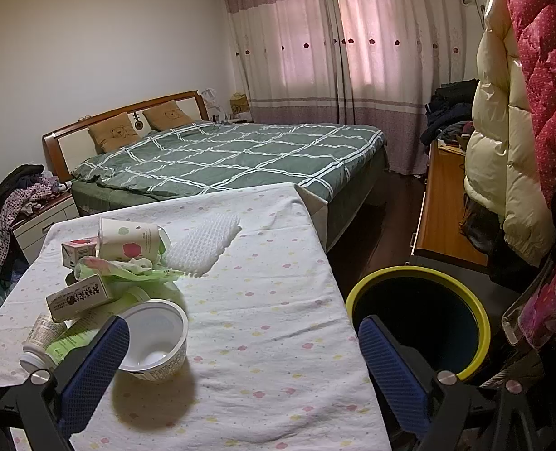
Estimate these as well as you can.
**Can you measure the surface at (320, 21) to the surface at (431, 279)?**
3.20 m

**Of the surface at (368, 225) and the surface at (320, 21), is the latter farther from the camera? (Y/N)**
Y

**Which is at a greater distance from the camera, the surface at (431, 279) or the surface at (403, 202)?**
The surface at (403, 202)

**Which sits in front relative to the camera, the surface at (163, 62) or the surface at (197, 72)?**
The surface at (163, 62)

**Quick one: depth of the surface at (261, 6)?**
2.72 m

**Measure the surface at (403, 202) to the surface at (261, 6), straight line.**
2.88 m

